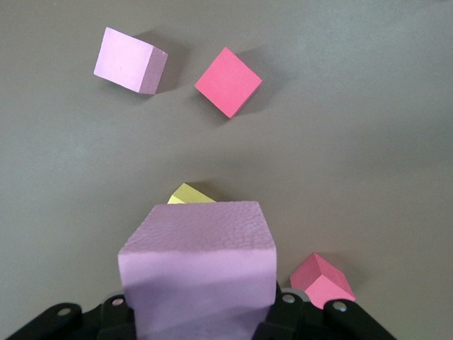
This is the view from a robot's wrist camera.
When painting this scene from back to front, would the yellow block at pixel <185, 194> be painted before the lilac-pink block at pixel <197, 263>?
yes
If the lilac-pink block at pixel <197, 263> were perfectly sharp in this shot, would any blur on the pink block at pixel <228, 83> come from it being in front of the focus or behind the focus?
behind the focus
